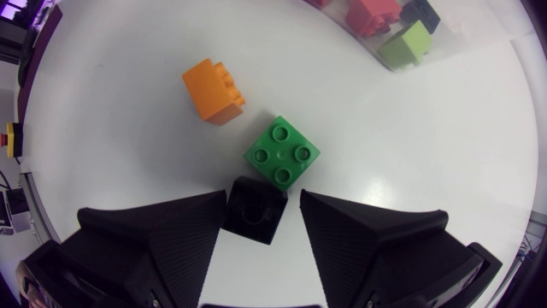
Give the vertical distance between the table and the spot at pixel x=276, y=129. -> approx. 0.7 inches
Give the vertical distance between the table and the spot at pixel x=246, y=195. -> approx. 0.8 inches
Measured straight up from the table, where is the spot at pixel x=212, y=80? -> approx. 1.2 inches
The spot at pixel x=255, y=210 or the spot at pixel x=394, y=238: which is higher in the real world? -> the spot at pixel x=394, y=238
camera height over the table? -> approx. 4.9 inches
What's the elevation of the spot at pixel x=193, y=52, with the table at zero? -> approx. 0.0 inches
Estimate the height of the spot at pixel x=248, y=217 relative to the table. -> approx. 0.8 inches
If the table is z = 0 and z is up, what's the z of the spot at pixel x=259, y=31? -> approx. 0.0 inches
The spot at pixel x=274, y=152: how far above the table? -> approx. 0.7 inches
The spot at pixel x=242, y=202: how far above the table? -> approx. 0.8 inches
